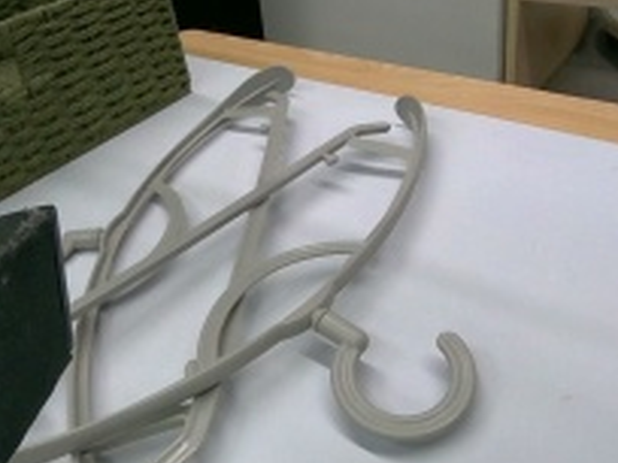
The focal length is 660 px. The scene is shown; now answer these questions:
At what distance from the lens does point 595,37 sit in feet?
6.546

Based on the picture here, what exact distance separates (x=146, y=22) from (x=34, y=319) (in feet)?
1.660

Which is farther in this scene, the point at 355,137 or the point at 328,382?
the point at 355,137

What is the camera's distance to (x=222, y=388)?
323mm

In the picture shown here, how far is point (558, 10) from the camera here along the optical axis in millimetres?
1731

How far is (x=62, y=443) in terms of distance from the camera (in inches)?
11.42

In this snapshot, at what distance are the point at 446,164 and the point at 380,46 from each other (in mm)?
1376

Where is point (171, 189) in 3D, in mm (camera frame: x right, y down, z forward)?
(-97, -30, 465)

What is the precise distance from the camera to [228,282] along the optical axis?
38.4cm

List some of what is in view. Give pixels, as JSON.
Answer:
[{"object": "hangers", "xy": [252, 201]}]

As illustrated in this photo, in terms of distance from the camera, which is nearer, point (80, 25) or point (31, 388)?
point (31, 388)

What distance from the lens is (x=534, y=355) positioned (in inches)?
12.31

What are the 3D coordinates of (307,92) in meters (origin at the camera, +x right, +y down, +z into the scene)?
(-0.001, -0.123, 0.573)

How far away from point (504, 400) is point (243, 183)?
242mm

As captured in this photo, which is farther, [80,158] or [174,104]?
[174,104]

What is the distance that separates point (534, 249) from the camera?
37.1cm

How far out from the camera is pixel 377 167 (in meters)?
0.461

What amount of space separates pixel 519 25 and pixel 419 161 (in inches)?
49.73
